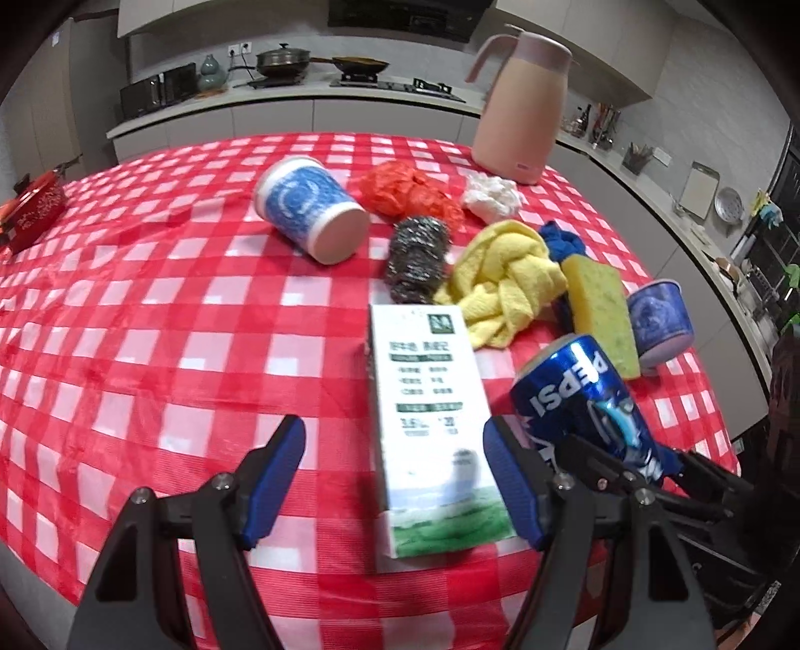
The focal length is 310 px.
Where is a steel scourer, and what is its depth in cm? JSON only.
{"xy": [418, 255], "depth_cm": 20.0}
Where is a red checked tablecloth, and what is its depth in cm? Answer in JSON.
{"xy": [150, 350], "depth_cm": 16.8}
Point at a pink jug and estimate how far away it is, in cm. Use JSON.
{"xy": [522, 105], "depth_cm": 31.2}
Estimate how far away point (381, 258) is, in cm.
24.9
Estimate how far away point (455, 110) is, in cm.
126.4
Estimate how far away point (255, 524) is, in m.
0.07
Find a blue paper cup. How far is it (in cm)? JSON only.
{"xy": [309, 215], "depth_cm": 20.0}
